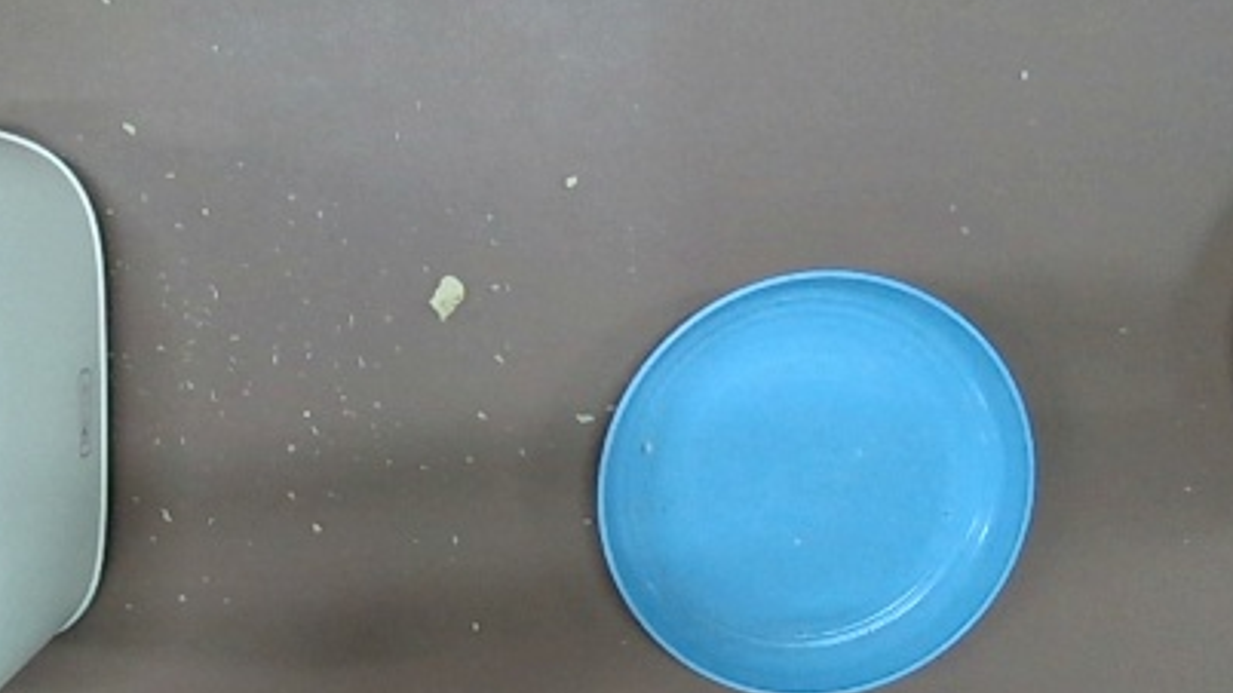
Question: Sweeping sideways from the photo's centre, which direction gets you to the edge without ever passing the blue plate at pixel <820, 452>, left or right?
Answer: left

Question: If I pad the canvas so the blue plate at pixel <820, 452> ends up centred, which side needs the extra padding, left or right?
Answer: right

